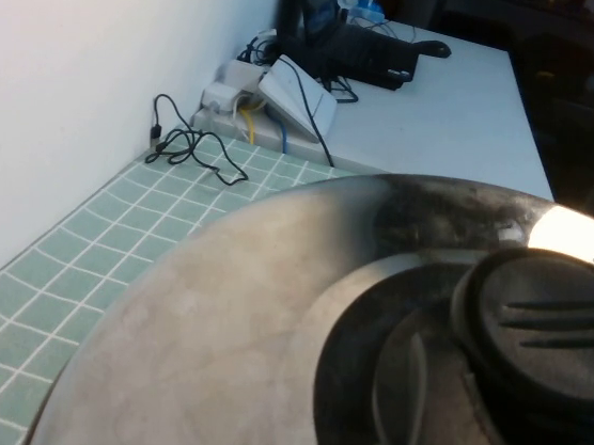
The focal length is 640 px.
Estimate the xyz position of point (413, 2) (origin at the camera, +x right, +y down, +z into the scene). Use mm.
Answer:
(326, -616, 1811)

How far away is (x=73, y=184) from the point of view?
649 millimetres

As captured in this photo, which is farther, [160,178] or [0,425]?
[160,178]

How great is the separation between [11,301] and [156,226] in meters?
0.18

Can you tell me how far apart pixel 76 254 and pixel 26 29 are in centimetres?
23.2

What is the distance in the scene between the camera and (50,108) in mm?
560

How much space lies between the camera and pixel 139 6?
646 mm

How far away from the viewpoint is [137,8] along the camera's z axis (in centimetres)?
64.2

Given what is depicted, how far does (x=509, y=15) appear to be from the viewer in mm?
1953

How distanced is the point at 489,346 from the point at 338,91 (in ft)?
3.35

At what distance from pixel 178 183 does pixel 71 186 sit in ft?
0.58

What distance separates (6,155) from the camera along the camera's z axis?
526 mm

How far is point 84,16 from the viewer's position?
55.9 centimetres

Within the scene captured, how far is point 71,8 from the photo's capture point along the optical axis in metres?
0.53

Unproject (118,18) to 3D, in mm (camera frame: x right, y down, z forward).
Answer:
(-169, -193, 612)

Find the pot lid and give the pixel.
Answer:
(229, 351)

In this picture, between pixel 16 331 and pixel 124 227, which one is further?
pixel 124 227

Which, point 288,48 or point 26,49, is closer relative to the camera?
point 26,49
